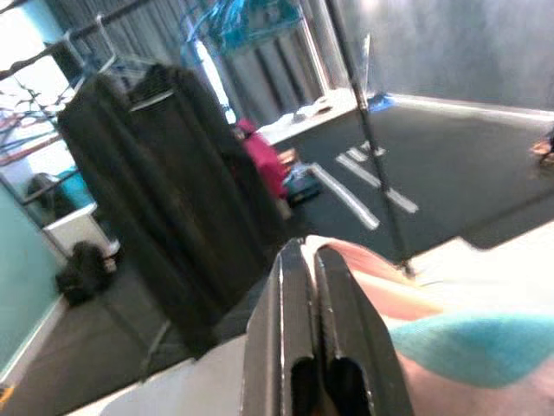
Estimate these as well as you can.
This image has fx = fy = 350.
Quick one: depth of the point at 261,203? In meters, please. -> 1.014 meters or so.
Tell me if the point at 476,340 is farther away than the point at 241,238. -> No.
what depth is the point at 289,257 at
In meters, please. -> About 0.094 meters from the camera.
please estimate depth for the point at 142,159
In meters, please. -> Looks like 0.795 meters.
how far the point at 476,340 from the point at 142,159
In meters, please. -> 0.809 meters
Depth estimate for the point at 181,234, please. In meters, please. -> Somewhere near 0.844 meters.
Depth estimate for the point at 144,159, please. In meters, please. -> Maybe 0.796 meters.
